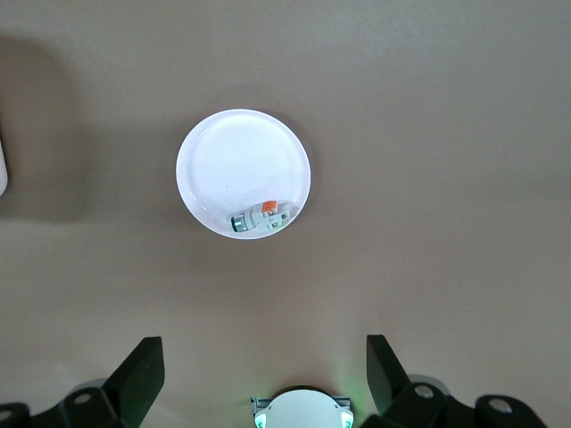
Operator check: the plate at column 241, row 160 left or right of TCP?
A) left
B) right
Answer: A)
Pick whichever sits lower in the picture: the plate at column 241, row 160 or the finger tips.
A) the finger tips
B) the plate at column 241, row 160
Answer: A)
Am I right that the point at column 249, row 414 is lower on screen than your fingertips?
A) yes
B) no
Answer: A)
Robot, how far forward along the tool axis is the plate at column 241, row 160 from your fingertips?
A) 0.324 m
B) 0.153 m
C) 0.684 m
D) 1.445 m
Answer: A)
